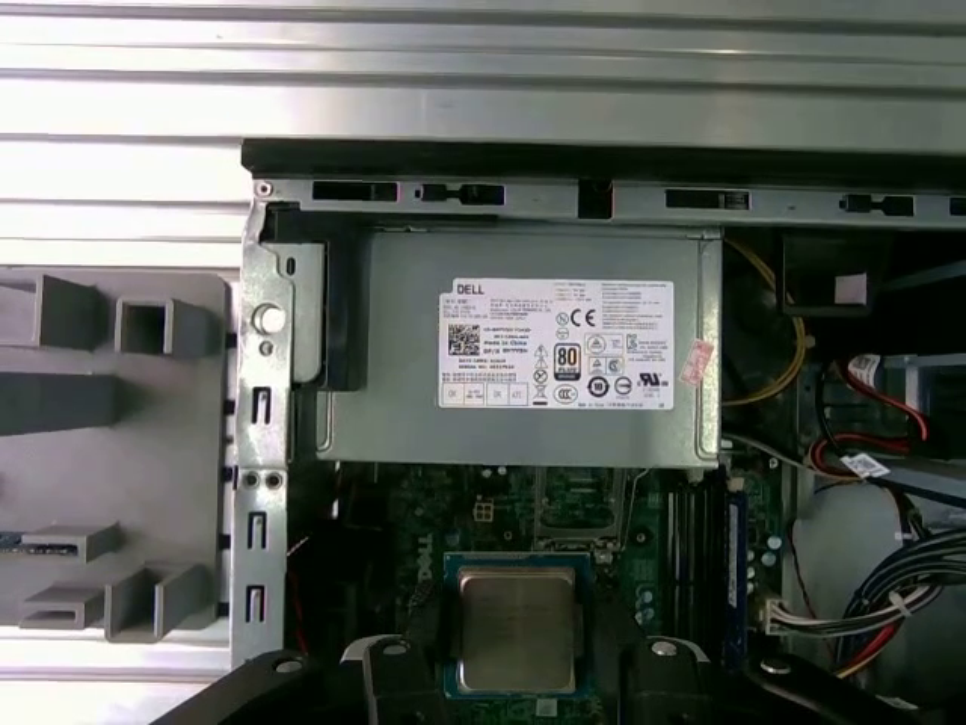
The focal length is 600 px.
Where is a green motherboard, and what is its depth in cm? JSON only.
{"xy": [498, 515], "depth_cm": 33.7}
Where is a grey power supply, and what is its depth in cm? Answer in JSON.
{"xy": [529, 348], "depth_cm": 19.8}
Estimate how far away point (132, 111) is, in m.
0.361
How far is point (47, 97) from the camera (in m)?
0.362
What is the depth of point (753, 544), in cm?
33.0
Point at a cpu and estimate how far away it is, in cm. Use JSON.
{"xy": [516, 623], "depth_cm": 15.1}
